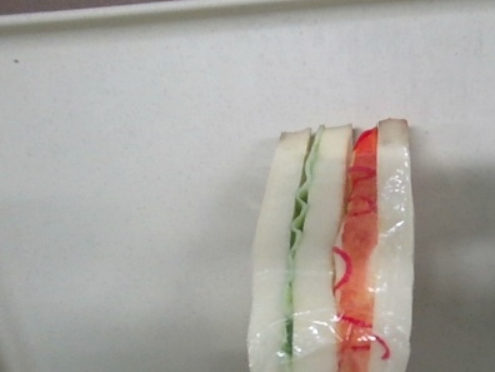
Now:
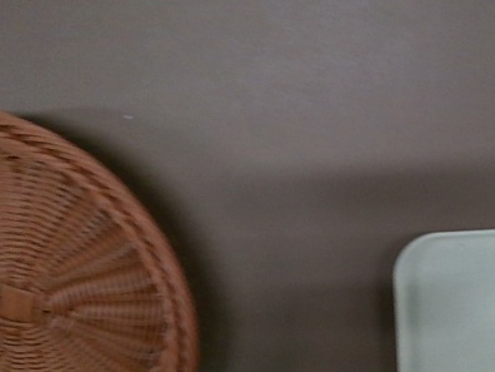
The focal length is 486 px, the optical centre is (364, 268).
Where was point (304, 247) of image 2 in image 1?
out of view
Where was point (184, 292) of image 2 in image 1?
out of view
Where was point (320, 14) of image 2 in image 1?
out of view
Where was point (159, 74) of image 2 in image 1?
out of view
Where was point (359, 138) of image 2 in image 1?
out of view
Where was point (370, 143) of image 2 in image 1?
out of view
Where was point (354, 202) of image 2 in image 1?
out of view
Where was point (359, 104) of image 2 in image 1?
out of view
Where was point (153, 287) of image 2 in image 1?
out of view
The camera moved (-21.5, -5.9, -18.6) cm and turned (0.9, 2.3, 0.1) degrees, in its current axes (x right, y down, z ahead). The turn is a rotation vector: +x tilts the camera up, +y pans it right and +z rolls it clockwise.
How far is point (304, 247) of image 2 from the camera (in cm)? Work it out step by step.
In image 1: out of view, so can't triangulate
Depth by eye ≈ 37.0 cm
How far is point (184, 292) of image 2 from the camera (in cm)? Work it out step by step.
In image 1: out of view, so can't triangulate
Depth by eye ≈ 32.1 cm
